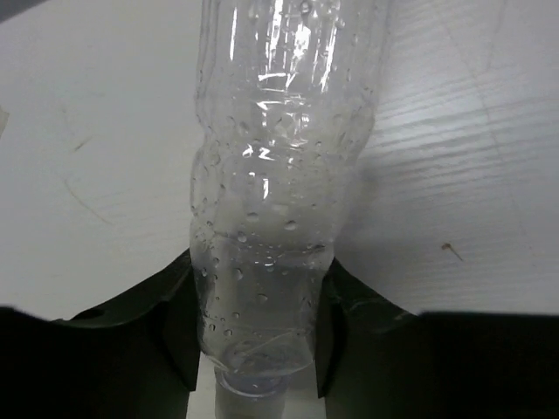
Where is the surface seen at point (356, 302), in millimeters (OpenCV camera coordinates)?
(20, 22, 82)

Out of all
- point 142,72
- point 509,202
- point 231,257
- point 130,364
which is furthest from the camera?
point 142,72

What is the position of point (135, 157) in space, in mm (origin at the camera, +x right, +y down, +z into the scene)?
(-73, -29, 181)

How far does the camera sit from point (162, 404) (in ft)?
0.277

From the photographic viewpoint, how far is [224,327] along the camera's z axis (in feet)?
0.360

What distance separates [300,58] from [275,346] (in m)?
0.092

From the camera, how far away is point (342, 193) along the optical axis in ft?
0.496

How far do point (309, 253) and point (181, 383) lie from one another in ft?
0.177

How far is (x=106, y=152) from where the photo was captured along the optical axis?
0.186 m

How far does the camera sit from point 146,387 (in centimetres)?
7.4

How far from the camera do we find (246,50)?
0.106 metres

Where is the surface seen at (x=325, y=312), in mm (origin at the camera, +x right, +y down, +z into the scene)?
(15, 29, 100)

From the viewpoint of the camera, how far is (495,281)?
0.138m

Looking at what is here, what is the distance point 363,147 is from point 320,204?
5.2cm

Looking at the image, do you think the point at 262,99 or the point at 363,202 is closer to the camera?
the point at 262,99

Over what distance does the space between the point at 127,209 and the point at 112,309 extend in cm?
11.9

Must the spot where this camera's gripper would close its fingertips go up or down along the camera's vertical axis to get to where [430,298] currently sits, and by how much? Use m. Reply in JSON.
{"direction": "down", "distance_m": 0.020}

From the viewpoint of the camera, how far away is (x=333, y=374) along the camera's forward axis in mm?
88

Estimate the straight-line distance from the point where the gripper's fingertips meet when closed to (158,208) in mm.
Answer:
66

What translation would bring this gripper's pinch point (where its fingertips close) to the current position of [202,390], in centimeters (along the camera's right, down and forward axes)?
(-3.3, 8.0, 3.6)

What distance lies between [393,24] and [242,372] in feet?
0.475

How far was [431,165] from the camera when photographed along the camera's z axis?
0.140m

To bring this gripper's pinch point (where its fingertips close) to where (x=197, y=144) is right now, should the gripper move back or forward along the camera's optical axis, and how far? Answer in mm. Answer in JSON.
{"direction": "forward", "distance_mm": 20}

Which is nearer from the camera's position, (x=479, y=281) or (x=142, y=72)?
(x=479, y=281)

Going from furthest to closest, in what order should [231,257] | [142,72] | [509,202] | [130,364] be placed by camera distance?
[142,72], [509,202], [231,257], [130,364]

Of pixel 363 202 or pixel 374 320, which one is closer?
pixel 374 320

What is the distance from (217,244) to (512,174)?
11.6cm
